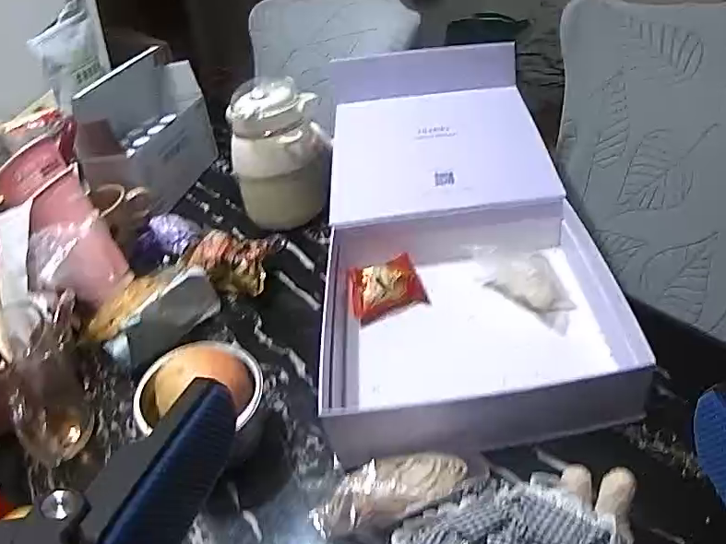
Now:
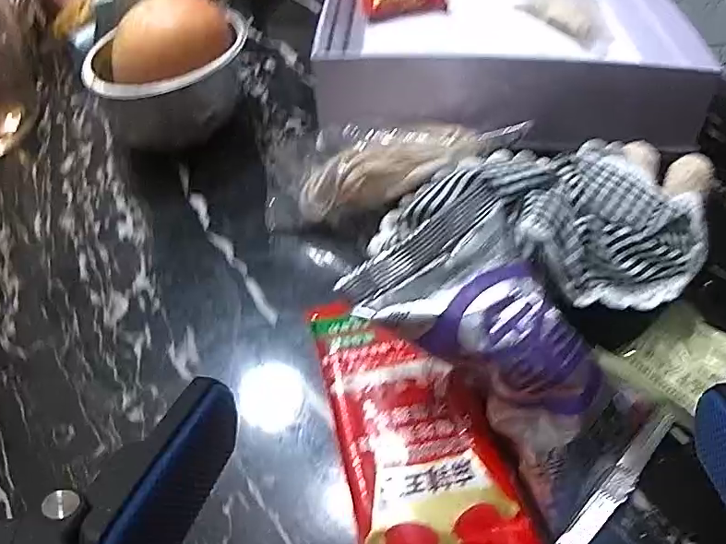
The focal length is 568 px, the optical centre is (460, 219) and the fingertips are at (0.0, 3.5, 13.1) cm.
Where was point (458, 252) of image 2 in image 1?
out of view
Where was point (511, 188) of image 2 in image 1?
[476, 537]
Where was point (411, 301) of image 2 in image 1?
out of view
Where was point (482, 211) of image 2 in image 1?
out of view
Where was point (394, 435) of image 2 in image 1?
out of view
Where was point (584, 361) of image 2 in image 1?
out of view
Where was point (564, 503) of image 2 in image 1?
out of view
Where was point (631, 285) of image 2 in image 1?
out of view
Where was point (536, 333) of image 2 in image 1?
out of view
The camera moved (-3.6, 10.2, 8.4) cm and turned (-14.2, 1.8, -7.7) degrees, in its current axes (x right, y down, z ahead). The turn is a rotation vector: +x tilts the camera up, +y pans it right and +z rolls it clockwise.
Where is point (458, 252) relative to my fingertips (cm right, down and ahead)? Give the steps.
In image 1: out of view, so can't triangulate
Depth ≈ 18.0 cm
Right of the camera = (x - centre x) * depth / focal length = (458 - 460) * 18.0 / 568 = -0.1 cm
Down from the camera = (y - centre y) * depth / focal length = (252 - 219) * 18.0 / 568 = 1.0 cm
Offset = (right, down, depth) - fingertips = (-0.1, 1.0, 18.0) - (0.0, 3.5, 13.1) = (-0.1, -2.5, 4.9) cm
If I closed now, would that point be between the fingertips? no
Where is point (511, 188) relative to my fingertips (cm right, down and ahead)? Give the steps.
In image 1: (476, 537)
Lens distortion: too large to triangulate
Depth ≈ 20.1 cm
Right of the camera = (x - centre x) * depth / focal length = (511 - 460) * 20.1 / 568 = 1.8 cm
Down from the camera = (y - centre y) * depth / focal length = (188 - 219) * 20.1 / 568 = -1.1 cm
Offset = (right, down, depth) - fingertips = (1.8, -1.1, 20.1) - (0.0, 3.5, 13.1) = (1.8, -4.6, 7.0) cm
If I closed now, would that point be between the fingertips? no
